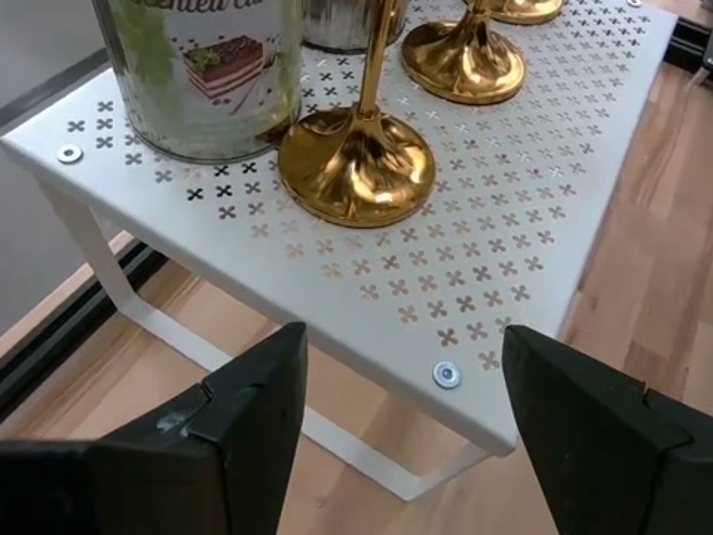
If we drive the gripper forward 20 cm, do the fingertips go past the point where they'd be even with the white stand seen at (357, 454)? True or false? true
Is the straight-line distance from the robot's fingertips to the slim gold stemmed holder seen at (462, 60) more than 7 cm? True or false? true
If the white stand seen at (357, 454) moves right, does it get farther from the gripper? True or false? false
relative to the slim gold stemmed holder seen at (462, 60), is the white stand seen at (357, 454) down or up in the photo down
